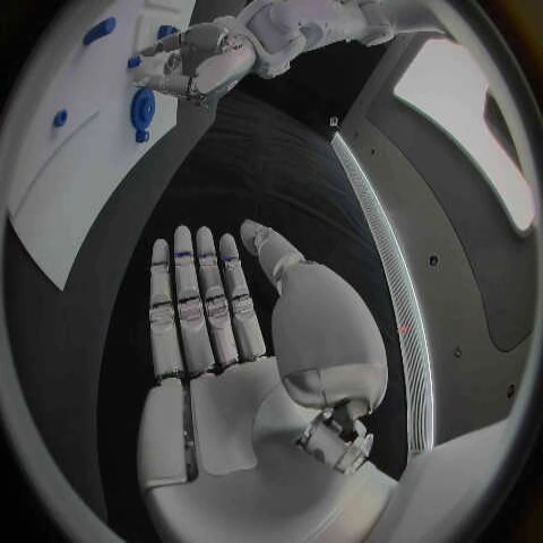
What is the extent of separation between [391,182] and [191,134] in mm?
2262

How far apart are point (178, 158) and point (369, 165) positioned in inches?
104.62

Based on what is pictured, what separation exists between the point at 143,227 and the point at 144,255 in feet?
0.197

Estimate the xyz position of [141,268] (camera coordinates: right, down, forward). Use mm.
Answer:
(-263, -4, 254)

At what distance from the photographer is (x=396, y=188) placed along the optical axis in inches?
55.77

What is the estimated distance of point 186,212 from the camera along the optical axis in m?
0.364

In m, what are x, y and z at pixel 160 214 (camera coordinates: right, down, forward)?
(-0.272, -0.115, 0.318)

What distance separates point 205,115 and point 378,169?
2376 mm

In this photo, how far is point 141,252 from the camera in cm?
26.4

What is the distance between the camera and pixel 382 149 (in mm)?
1626

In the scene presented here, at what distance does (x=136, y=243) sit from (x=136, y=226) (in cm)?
3.2

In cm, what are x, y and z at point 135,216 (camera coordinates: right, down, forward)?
(-27.4, -9.0, 23.6)

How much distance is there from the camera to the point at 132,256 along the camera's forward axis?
251mm

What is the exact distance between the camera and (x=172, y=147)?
0.314 m

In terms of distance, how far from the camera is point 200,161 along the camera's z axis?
466 mm

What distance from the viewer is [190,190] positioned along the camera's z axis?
15.56 inches

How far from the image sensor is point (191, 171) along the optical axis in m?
0.425
